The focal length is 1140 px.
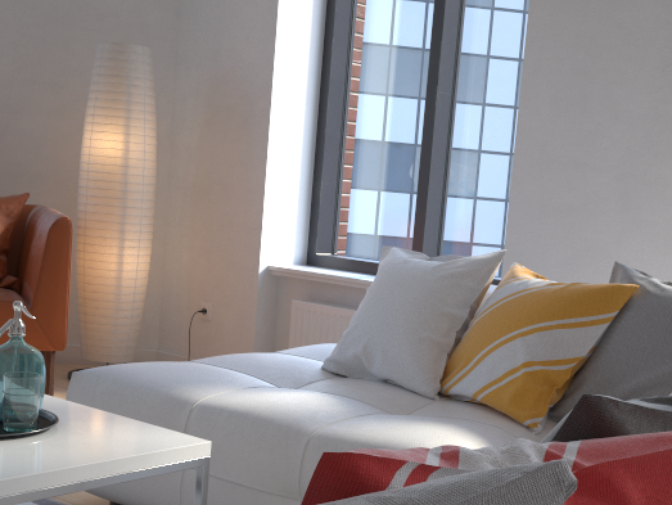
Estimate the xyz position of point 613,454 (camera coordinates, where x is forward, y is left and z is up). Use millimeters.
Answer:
(1056, -262, -190)

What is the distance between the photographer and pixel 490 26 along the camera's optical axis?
5129mm

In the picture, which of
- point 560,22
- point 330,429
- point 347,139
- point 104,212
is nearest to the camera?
point 330,429

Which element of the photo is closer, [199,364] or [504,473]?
[504,473]

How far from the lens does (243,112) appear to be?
5.42 m

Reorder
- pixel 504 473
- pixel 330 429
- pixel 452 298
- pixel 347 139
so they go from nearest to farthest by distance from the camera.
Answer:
pixel 504 473 → pixel 330 429 → pixel 452 298 → pixel 347 139

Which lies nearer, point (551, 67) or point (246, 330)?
point (551, 67)

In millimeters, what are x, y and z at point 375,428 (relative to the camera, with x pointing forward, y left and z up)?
(2799, -99, -436)

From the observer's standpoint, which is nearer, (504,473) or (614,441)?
(504,473)

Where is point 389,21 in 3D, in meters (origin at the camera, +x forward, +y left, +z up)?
(5.47, -0.26, 1.09)

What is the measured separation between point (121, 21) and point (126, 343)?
158 cm

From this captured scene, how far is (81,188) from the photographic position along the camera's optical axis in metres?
5.26

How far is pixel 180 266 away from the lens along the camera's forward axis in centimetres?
569

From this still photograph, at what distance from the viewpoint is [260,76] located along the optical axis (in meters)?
5.35

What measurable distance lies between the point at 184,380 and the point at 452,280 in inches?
33.2

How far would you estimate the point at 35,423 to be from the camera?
2411mm

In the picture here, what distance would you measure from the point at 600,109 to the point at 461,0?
3.90 feet

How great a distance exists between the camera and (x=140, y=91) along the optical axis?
5.23 m

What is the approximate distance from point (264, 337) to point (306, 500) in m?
4.59

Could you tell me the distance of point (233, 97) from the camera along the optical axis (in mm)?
5461

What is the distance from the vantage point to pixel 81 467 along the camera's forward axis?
2.18 metres

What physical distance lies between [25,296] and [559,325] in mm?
2467

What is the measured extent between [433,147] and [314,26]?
2.83 feet
